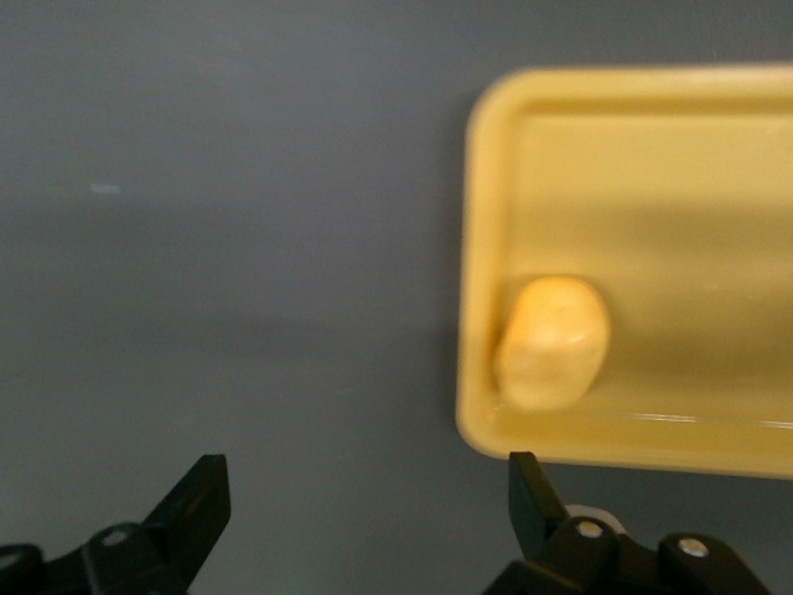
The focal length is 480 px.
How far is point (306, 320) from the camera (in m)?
0.37
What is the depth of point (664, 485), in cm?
38.5
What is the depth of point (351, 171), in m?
0.33
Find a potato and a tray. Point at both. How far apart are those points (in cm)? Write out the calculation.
Potato: pixel (553, 341), depth ≈ 29.8 cm
Tray: pixel (644, 161), depth ≈ 29.9 cm
Difference in the image plane ≈ 12.7 cm
Depth difference = 29.9 - 29.8 = 0.1 cm
Total distance = √(difference in the image plane² + depth difference²) = √(12.7² + 0.1²) = 12.7 cm
